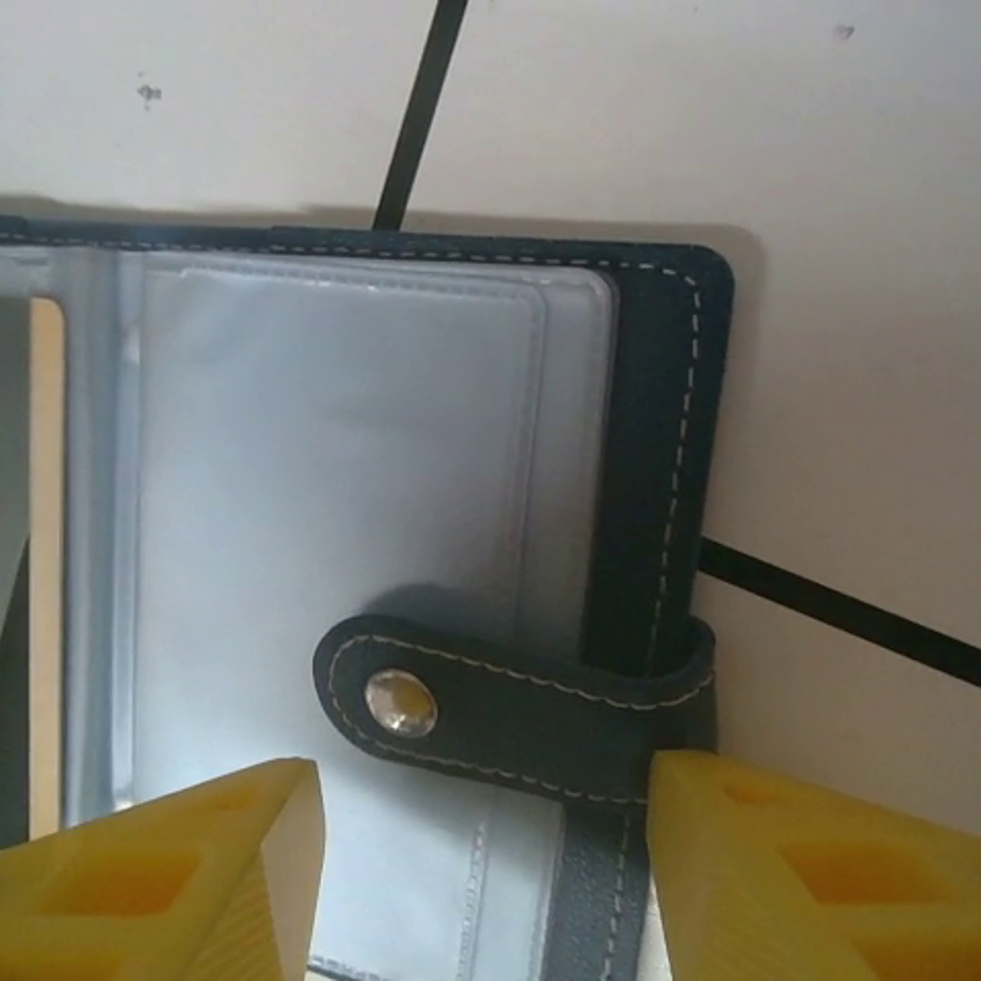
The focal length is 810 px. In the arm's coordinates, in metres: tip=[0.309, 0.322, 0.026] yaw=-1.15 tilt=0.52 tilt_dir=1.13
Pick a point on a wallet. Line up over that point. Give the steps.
Wallet: pixel (389, 471)
Where the gripper would land: (491, 788)
Gap right in the picture ≈ -0.013 m
Gap up in the picture ≈ 0.037 m
Picture right, in the arm's axes = (cos(yaw), sin(yaw)) = (cos(-1.15), sin(-1.15)) = (0.408, -0.913)
Picture up, in the arm's axes = (-sin(yaw), cos(yaw)) = (0.913, 0.408)
Move = gap right * picture right + gap up * picture up = -0.013 * (0.408, -0.913) + 0.037 * (0.913, 0.408) = (0.028, 0.027) m
Goal = tip + move = (0.309, 0.322) + (0.028, 0.027) = (0.337, 0.349) m
Distance to move = sqrt(0.028^2 + 0.027^2) = 0.039 m
Already lined up (within 0.02 m)? 0.039 >= 0.02, so no
